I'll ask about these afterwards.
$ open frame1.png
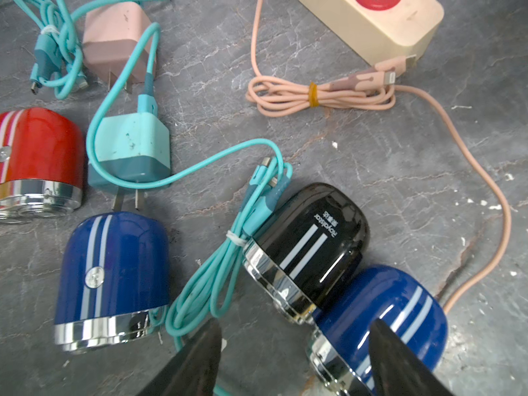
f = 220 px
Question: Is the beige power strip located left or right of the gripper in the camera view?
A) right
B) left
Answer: A) right

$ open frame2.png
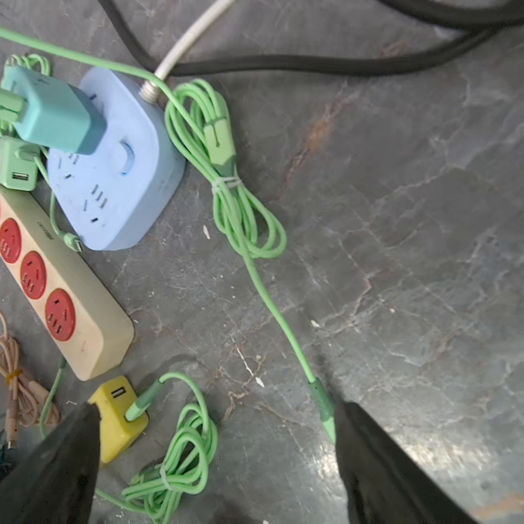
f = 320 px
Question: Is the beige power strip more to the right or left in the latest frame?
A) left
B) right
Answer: A) left

